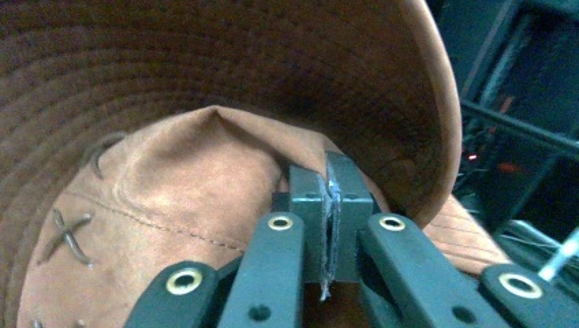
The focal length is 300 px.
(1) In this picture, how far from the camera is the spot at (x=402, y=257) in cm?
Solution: 6
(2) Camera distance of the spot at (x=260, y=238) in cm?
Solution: 7
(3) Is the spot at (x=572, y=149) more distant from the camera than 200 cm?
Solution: No.
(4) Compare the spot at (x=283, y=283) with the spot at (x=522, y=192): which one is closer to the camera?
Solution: spot at (x=283, y=283)
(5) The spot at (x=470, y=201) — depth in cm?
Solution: 185
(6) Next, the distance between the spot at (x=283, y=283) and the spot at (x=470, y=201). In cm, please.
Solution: 213
